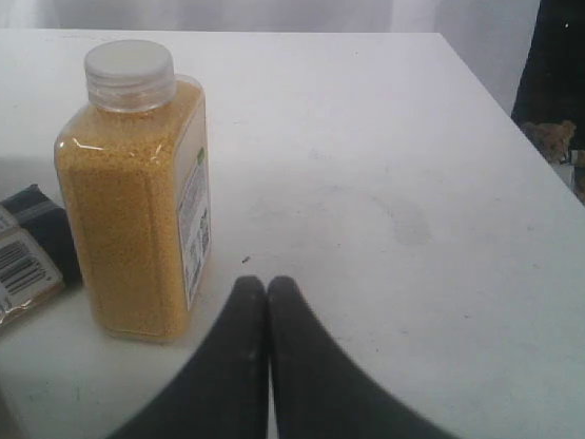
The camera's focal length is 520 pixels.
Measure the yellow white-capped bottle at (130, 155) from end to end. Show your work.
Real span ≈ 16.5 cm
Edges: (126, 40), (138, 338)
Span in pixels = sqrt((138 - 126)^2 + (338 - 40)^2) = 298 px
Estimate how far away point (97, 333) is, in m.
0.311
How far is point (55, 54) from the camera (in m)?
0.631
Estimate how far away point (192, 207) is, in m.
0.282
